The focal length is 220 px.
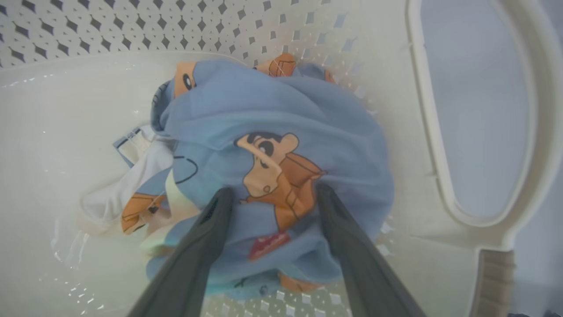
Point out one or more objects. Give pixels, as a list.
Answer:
- clothes (282,109)

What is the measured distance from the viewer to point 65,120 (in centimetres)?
15.9
